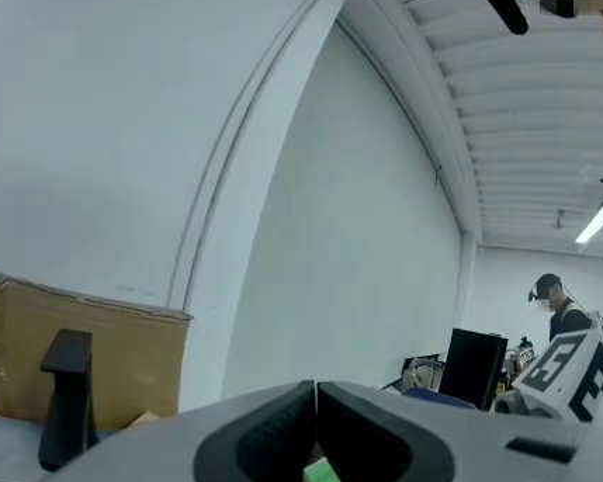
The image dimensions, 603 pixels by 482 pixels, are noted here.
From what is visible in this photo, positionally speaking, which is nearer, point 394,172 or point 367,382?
point 367,382

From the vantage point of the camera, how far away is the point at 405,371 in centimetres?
152.2

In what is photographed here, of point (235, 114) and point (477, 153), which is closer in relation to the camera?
point (235, 114)

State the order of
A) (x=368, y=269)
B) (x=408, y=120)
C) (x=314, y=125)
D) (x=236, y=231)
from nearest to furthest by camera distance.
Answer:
(x=236, y=231), (x=314, y=125), (x=368, y=269), (x=408, y=120)

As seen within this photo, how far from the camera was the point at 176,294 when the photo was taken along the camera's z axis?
13.18 inches

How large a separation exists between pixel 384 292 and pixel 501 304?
150.06 inches

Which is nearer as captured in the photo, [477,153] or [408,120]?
[408,120]

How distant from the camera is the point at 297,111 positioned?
761mm

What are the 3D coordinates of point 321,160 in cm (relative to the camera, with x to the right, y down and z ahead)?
(7.5, -32.2, 84.0)

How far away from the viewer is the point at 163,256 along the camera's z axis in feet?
1.096

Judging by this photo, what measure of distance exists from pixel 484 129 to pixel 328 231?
7.253ft

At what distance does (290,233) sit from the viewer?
728 mm

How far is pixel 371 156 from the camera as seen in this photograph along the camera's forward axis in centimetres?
110.2

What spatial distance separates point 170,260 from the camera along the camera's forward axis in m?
0.340

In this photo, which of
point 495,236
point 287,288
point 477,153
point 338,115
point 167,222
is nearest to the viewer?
point 167,222

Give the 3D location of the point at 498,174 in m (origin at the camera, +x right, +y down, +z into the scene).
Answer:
(2.456, -0.955, 2.074)

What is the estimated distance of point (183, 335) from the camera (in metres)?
0.307

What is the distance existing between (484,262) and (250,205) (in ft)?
16.106

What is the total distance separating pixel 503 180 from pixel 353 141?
8.650ft

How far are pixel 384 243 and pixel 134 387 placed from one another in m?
1.227

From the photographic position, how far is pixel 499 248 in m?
3.346

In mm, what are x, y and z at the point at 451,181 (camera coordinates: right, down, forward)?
(1742, -757, 2166)

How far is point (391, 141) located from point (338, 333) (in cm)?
122.4
